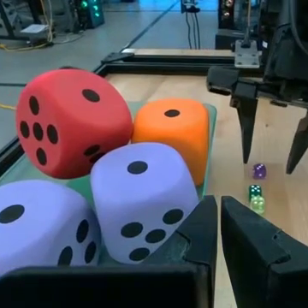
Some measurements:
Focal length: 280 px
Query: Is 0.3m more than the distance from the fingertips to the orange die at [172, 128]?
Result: yep
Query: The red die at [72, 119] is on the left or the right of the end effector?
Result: left
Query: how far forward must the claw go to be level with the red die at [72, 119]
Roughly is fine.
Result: 0.13m
